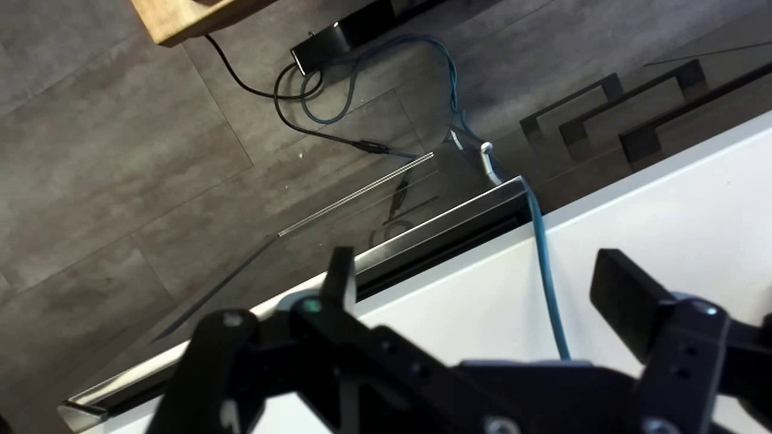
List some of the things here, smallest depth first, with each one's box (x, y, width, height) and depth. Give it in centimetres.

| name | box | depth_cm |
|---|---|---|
| black power adapter | [291, 0, 155, 76] | 109.7 |
| black power cable | [204, 34, 213, 125] | 126.8 |

